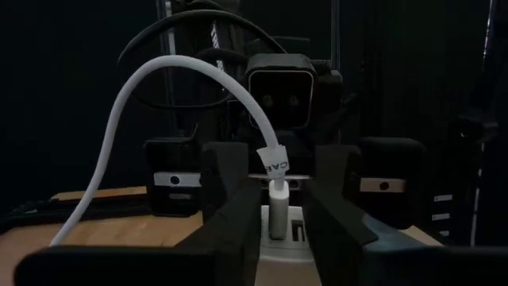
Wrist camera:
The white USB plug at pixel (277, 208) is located 0.4 inches from the end effector's fingertips.
